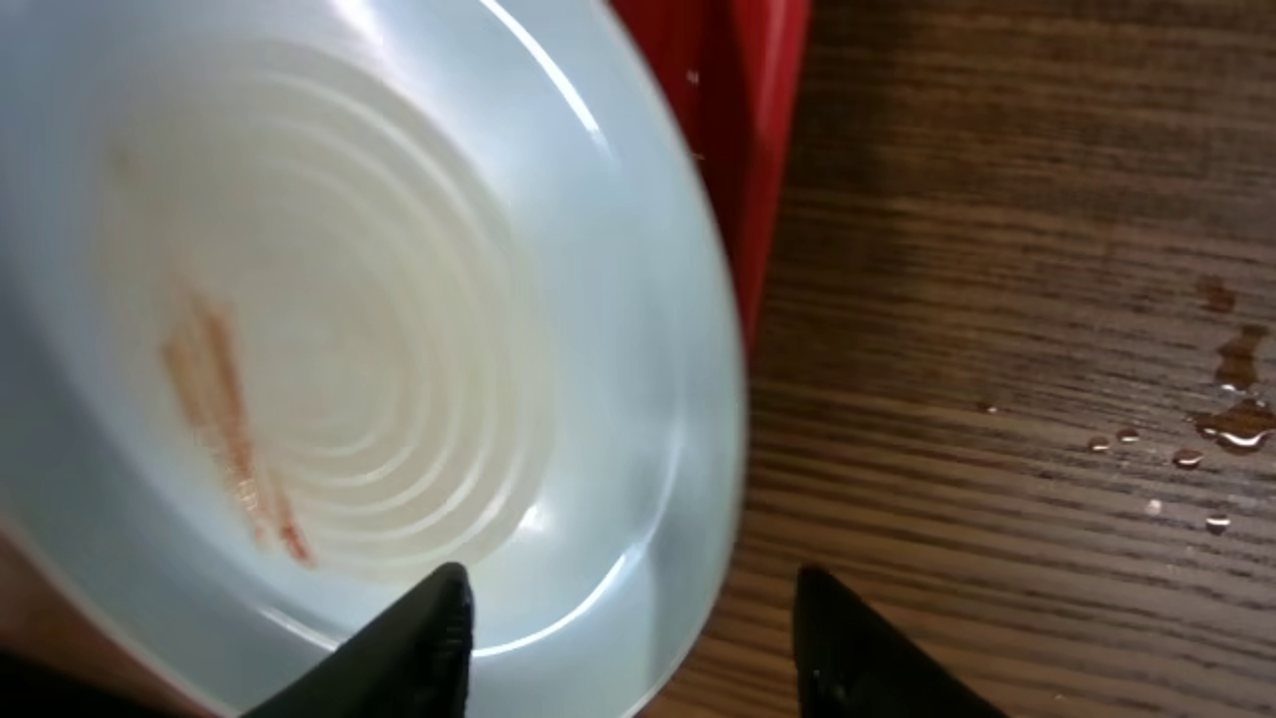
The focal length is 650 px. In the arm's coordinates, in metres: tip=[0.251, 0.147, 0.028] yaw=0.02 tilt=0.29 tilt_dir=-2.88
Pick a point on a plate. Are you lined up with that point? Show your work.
Plate: pixel (369, 350)
Spot straight below the gripper: (676, 472)
Gap right in the image: about -0.068 m
Gap up in the image: about 0.012 m
Image right, in the arm's axes = (cos(yaw), sin(yaw)) = (cos(0.02), sin(0.02)) = (1.000, 0.020)
Image up, in the arm's axes = (-sin(yaw), cos(yaw)) = (-0.020, 1.000)
Move = gap right * image right + gap up * image up = -0.068 * (1.000, 0.020) + 0.012 * (-0.020, 1.000) = (-0.068, 0.011) m
Target = tip + move = (0.251, 0.147) + (-0.068, 0.011) = (0.183, 0.158) m
Length of the move = sqrt((-0.068)^2 + 0.011^2) = 0.069 m
Lined up (within 0.02 m)? 0.069 >= 0.02, so no
